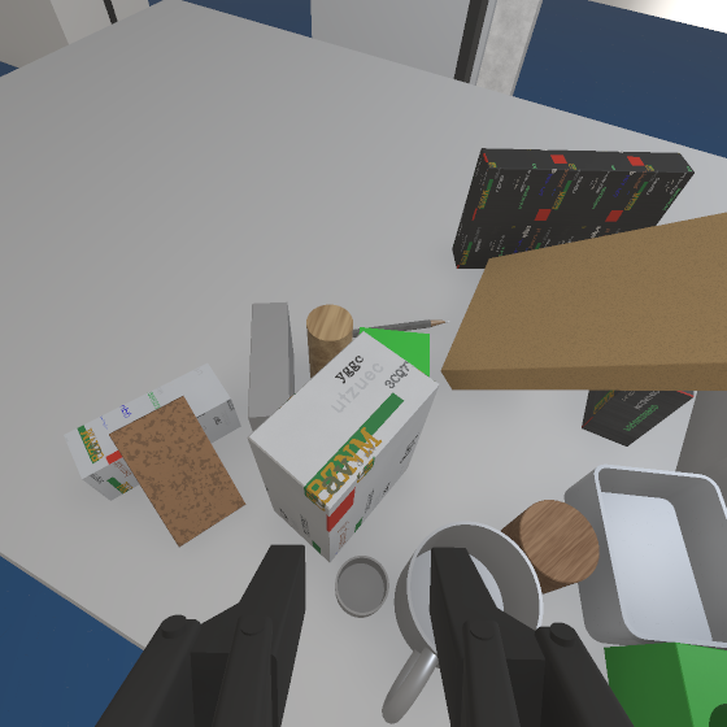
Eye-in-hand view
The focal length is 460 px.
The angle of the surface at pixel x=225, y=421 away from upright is 0°.
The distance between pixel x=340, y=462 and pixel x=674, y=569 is 0.281 m.
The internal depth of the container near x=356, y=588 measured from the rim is 0.019 m.
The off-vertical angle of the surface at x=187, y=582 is 90°.
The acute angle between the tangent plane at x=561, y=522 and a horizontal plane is 0°.
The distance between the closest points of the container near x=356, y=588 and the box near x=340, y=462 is 0.010 m.
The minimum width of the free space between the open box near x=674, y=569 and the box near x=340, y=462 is 0.126 m.
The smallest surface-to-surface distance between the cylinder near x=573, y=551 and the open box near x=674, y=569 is 0.011 m.
